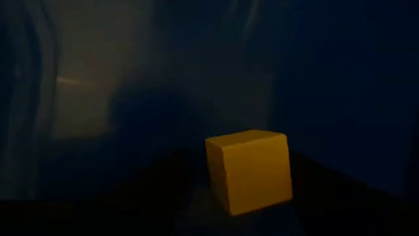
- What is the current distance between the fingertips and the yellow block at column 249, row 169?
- 2.5 centimeters
